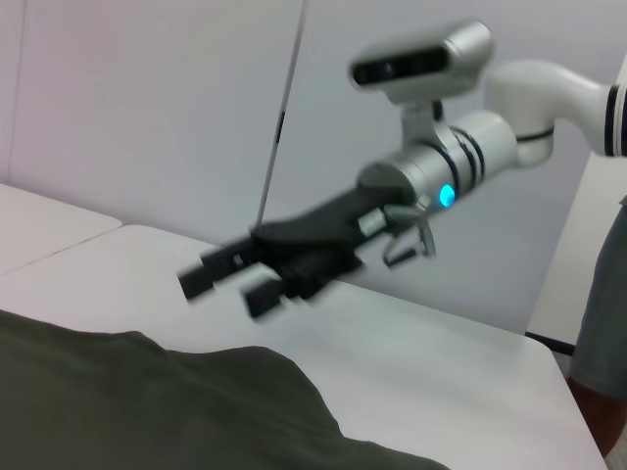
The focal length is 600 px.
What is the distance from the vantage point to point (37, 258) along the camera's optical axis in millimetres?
649

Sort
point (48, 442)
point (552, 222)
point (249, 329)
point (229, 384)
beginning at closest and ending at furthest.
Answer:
point (48, 442) < point (229, 384) < point (249, 329) < point (552, 222)

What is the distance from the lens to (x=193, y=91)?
792 mm

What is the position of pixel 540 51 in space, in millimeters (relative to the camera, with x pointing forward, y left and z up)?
(704, -273, 219)

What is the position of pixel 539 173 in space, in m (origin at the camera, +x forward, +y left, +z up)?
(0.740, -0.286, 0.080)

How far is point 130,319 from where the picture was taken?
0.56 meters

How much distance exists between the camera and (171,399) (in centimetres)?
44.4

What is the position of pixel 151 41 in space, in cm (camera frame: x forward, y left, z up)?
(78.6, 20.3, 25.8)

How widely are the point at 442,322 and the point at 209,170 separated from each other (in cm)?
36.7

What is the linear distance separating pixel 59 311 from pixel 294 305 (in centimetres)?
25.3

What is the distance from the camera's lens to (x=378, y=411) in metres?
0.50

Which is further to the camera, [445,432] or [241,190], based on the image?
[241,190]

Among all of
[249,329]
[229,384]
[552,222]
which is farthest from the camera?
[552,222]

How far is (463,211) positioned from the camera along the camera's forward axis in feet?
2.51

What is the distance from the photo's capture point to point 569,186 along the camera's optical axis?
74.1 centimetres

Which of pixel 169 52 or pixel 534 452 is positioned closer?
pixel 534 452

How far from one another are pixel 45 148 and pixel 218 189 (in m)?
0.26

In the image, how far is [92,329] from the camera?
52.6 centimetres

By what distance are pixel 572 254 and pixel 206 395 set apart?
1898mm

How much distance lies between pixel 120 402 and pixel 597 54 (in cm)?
63.1

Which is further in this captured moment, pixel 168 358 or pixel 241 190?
pixel 241 190

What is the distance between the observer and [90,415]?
408mm

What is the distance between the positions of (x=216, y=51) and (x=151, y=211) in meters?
0.24
